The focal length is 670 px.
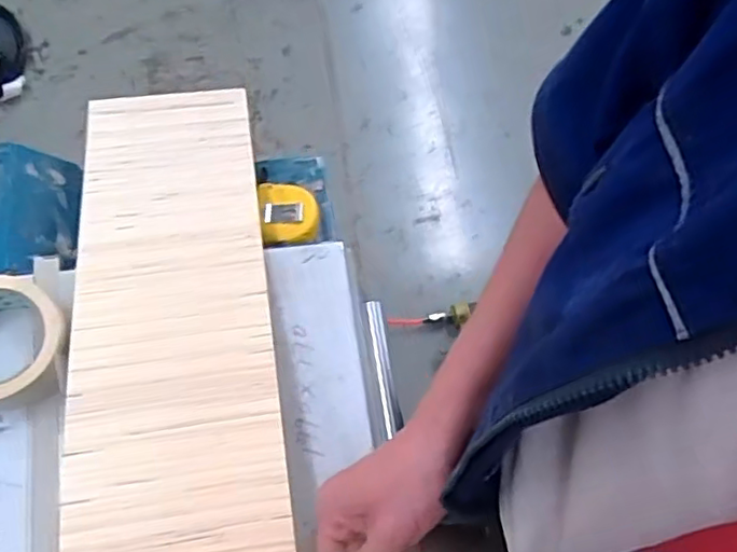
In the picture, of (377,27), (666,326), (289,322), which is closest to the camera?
(666,326)

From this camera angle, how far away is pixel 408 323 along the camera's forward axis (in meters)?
1.473

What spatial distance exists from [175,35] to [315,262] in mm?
1443

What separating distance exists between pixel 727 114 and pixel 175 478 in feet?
1.272

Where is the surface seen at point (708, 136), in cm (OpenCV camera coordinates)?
(11.5, -4.7, 23.5)

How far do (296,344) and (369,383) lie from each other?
0.069 metres

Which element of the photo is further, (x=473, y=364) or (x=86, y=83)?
(x=86, y=83)

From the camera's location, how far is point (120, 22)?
1764 millimetres

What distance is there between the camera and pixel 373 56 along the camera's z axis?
1.804m

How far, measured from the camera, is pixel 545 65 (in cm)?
182.4

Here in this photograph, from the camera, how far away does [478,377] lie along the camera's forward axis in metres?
0.408

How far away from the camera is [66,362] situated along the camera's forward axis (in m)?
0.509

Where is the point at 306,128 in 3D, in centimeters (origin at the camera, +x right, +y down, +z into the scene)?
(-15.8, -36.8, 169.4)

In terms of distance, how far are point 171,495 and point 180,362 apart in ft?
0.335

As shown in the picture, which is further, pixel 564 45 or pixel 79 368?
pixel 564 45

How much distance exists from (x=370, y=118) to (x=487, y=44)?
409mm

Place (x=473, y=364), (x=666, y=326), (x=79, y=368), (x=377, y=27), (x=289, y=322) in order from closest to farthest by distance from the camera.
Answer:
1. (x=666, y=326)
2. (x=473, y=364)
3. (x=79, y=368)
4. (x=289, y=322)
5. (x=377, y=27)

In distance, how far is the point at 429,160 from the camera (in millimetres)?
1671

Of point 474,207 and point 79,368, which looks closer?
point 79,368

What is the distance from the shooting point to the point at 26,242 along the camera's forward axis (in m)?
0.590

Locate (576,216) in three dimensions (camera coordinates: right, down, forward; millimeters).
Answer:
(88, -25, 289)

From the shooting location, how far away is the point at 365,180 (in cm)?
162.9

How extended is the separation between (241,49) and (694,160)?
1639mm
